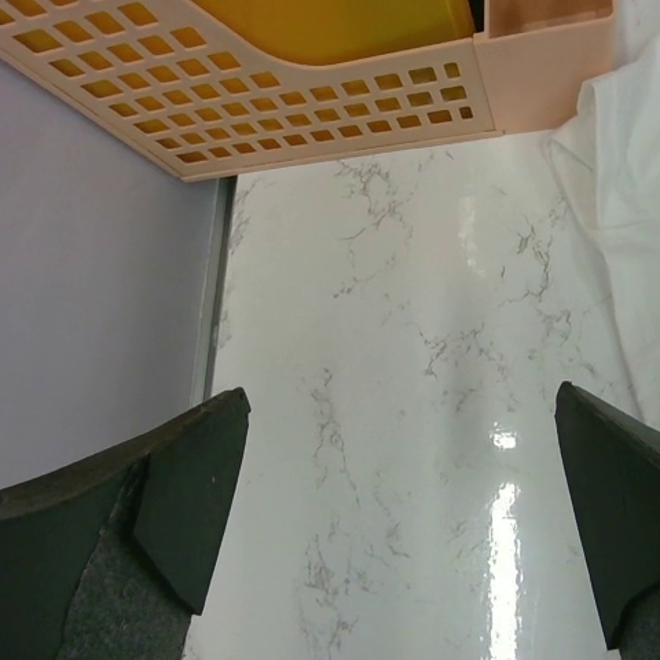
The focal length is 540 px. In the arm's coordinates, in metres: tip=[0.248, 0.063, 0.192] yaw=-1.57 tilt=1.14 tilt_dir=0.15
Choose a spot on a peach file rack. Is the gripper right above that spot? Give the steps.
Peach file rack: pixel (160, 74)
Going straight down, the gripper lands at: (500, 434)
Error right in the picture ≈ -0.167 m
Error up in the picture ≈ 0.199 m
Picture right, in the arm's axes = (cos(yaw), sin(yaw)) = (cos(-1.57), sin(-1.57)) = (0.001, -1.000)
Picture up, in the arm's axes = (-sin(yaw), cos(yaw)) = (1.000, 0.001)
Move = error right × picture right + error up × picture up = -0.167 × (0.001, -1.000) + 0.199 × (1.000, 0.001) = (0.199, 0.167) m
Target = tip + move = (0.248, 0.063) + (0.199, 0.167) = (0.447, 0.230) m
Distance to move = √(0.199² + 0.167²) = 0.260 m
Lined up (within 0.02 m)? 0.260 ≥ 0.02, so no
